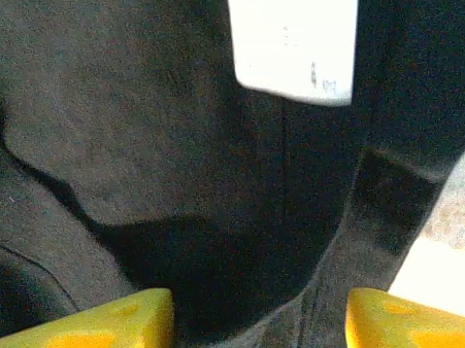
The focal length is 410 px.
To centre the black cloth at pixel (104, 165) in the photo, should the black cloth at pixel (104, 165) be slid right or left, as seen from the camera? right
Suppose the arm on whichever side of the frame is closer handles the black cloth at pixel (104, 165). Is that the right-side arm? no
